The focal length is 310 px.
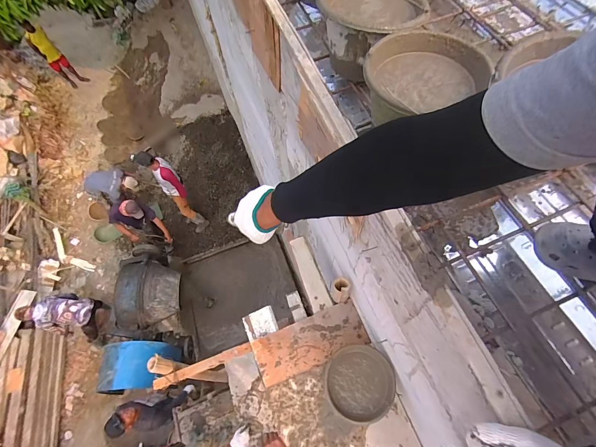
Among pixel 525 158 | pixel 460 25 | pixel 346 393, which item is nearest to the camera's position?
pixel 525 158

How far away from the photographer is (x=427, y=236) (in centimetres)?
66.9

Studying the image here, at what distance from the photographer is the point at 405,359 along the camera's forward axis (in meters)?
0.938

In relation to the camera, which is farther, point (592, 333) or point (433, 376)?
point (433, 376)

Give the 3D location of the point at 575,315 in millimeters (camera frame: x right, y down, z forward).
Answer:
(534, 176, 590)

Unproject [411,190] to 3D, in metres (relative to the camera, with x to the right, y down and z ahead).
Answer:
(0.118, -0.034, 0.316)

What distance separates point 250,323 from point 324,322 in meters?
0.319

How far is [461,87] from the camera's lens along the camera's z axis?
0.603 metres

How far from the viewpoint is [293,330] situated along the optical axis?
1286 millimetres

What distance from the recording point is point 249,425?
2007 millimetres

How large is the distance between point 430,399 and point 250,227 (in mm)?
757

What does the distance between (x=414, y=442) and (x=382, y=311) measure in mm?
553

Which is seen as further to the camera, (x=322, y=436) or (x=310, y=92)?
(x=322, y=436)

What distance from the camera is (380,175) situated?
1.082ft

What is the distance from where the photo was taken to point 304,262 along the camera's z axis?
1448 millimetres

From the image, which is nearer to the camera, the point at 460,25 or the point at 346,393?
the point at 460,25

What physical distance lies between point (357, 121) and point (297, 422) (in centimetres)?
108.7

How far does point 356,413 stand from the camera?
105.2cm

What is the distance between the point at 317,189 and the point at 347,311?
41.11 inches

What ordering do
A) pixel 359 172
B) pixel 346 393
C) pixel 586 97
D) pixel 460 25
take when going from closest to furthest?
pixel 586 97
pixel 359 172
pixel 460 25
pixel 346 393

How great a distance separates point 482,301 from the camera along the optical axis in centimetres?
60.9

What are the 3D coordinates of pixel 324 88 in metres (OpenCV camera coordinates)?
(0.065, -0.328, 0.745)

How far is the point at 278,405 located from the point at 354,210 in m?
1.076
